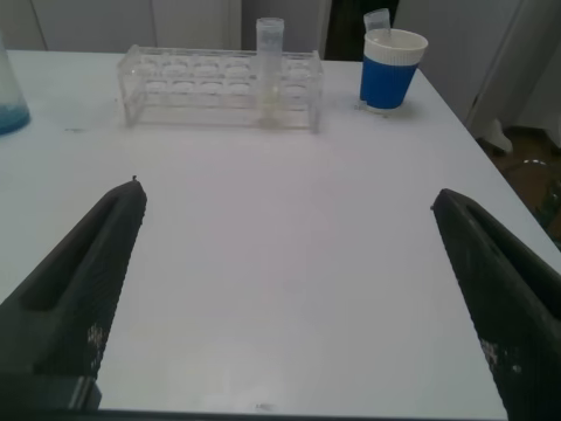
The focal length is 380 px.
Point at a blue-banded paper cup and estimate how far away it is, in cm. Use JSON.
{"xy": [394, 52], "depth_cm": 45.3}
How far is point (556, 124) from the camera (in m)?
1.759
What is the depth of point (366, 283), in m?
0.305
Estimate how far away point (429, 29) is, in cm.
142.1
